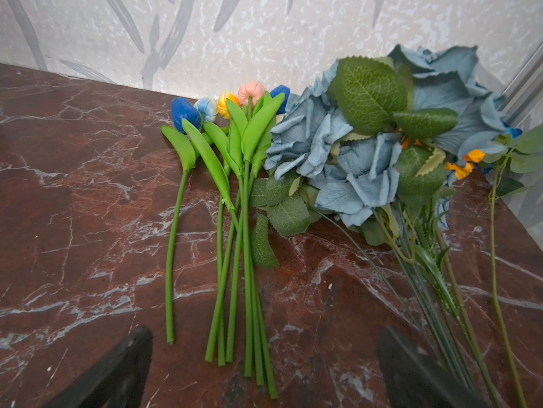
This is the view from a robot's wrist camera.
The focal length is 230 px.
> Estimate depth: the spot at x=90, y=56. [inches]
15.9 in
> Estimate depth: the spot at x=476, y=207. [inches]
12.0 in
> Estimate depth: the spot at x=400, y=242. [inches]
7.1 in
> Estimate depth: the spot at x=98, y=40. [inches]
15.2 in
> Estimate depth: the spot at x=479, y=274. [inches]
9.1 in
